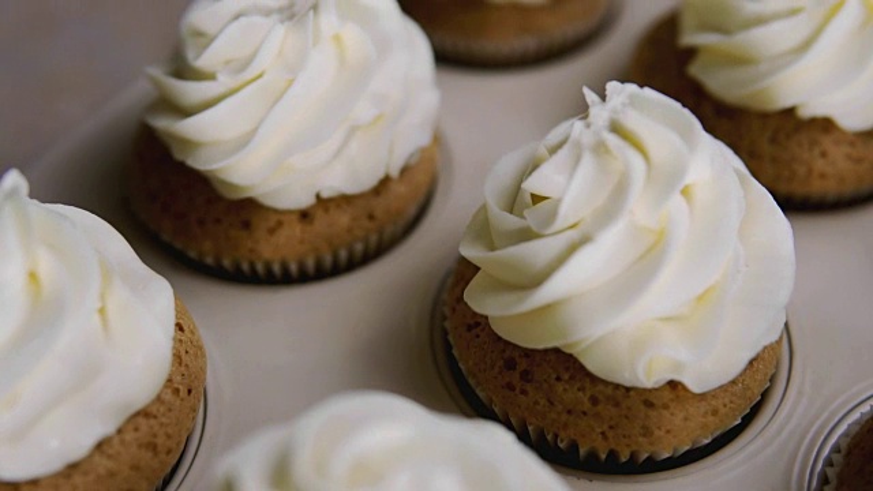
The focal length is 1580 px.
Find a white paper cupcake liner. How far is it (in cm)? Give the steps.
Location: (564, 442)
Endpoints: (460, 393), (703, 456)
Apparent span = sqrt((703 - 460)**2 + (456 - 393)**2) = 251 px
Real span ~ 5.0 cm
Distance from the camera = focal length * real span / apparent span = 1580 * 5.0 / 251 = 31.5 cm
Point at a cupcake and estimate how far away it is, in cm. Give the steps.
Location: (621, 284)
Endpoints: (574, 461), (673, 101)
Apparent span = sqrt((673 - 574)**2 + (461 - 101)**2) = 373 px
Real span ~ 7.3 cm
Distance from the camera = focal length * real span / apparent span = 1580 * 7.3 / 373 = 30.9 cm
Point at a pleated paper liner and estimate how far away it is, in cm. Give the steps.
Location: (584, 454)
Endpoints: (450, 394), (756, 430)
Apparent span = sqrt((756 - 450)**2 + (430 - 394)**2) = 308 px
Real span ~ 6.2 cm
Distance from the camera = focal length * real span / apparent span = 1580 * 6.2 / 308 = 31.8 cm
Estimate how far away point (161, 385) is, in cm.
29.9
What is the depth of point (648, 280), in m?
0.30
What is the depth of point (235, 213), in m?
0.34
